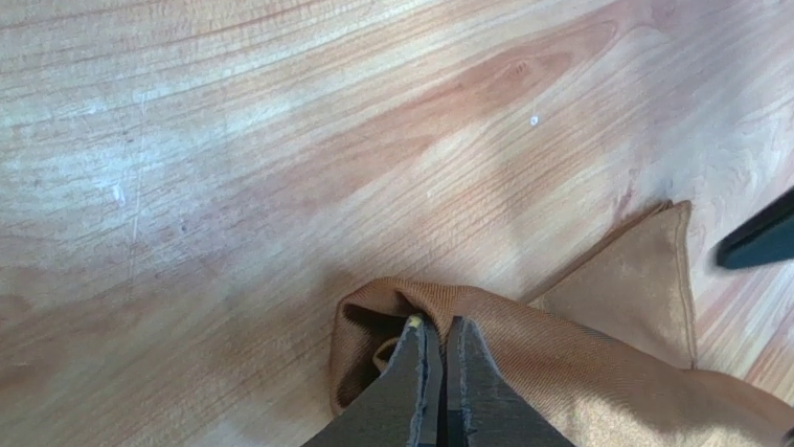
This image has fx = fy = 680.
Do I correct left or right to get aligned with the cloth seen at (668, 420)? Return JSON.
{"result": "right"}

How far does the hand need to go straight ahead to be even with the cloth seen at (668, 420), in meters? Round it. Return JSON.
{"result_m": 0.03}

